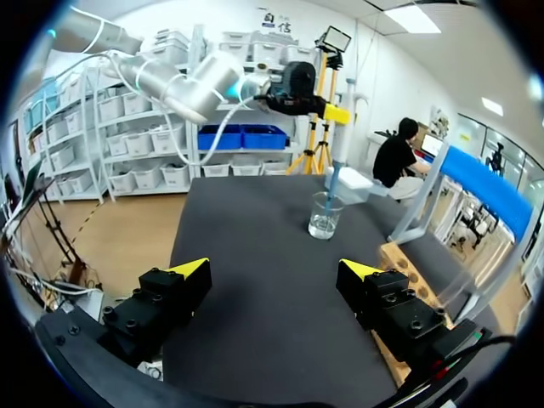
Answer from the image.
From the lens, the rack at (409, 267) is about 0.20 m away.
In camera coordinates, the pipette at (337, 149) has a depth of 0.29 m.
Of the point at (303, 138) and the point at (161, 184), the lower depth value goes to the point at (161, 184).
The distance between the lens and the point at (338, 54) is 1.30 m.
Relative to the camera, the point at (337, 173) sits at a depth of 0.32 m.
